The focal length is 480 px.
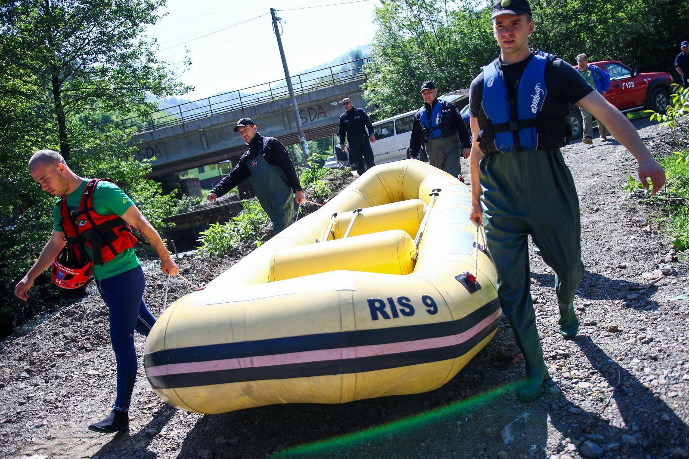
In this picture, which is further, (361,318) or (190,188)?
(190,188)

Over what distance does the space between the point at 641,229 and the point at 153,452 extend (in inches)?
188

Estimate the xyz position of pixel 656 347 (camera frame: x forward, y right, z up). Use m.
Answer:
(2.80, 1.83, -0.69)

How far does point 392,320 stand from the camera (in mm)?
2480

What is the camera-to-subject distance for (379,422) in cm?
285

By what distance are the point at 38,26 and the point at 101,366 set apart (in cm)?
972

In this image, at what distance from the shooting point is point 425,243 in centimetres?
367

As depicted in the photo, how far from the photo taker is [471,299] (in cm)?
273

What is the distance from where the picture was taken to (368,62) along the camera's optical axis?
24672mm

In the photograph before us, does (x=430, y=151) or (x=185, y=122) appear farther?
(x=185, y=122)

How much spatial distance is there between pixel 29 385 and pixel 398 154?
1207 centimetres

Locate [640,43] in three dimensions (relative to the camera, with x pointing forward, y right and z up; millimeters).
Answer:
(18172, 11241, 7055)

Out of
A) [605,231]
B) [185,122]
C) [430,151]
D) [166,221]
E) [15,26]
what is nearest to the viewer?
[605,231]

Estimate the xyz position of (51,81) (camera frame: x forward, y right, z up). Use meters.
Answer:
(11.97, -7.32, 3.71)

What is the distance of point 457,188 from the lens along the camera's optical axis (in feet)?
15.6

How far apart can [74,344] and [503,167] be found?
200 inches

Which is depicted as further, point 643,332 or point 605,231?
point 605,231

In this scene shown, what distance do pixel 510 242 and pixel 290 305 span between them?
4.14 ft

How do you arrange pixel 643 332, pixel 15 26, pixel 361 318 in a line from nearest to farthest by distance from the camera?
pixel 361 318, pixel 643 332, pixel 15 26

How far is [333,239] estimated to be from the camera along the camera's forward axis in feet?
15.2

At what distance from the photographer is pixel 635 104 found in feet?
41.0

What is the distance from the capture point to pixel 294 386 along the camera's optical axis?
251cm

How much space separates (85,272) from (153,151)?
26.0 meters
